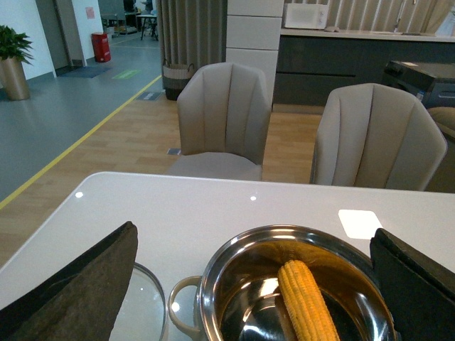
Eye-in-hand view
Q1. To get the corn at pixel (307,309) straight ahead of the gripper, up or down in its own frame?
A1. down

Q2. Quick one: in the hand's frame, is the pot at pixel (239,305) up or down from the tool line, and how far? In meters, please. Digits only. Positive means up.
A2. -0.297

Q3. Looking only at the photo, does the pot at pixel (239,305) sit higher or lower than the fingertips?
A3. lower

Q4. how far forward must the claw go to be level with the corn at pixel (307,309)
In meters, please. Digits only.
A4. 0.152

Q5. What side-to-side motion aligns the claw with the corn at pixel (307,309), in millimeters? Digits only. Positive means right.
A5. 96

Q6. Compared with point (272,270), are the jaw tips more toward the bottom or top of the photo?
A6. top

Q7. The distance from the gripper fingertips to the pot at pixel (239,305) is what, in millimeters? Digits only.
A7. 348

